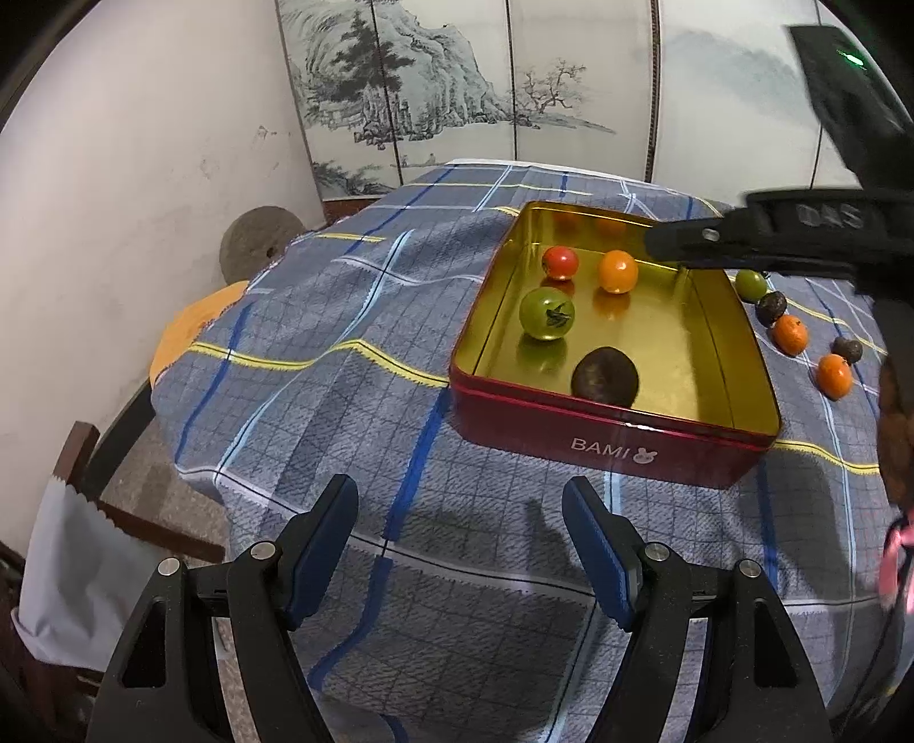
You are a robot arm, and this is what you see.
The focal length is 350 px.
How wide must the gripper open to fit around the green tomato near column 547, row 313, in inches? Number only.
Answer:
1.5
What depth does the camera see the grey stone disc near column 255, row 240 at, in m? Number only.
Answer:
1.241
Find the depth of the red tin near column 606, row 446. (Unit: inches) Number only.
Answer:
6.0
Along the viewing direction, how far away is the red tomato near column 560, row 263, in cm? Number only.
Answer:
26.5
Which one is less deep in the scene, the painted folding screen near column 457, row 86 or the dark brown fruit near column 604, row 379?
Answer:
dark brown fruit
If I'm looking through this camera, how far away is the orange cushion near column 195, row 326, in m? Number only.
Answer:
0.606
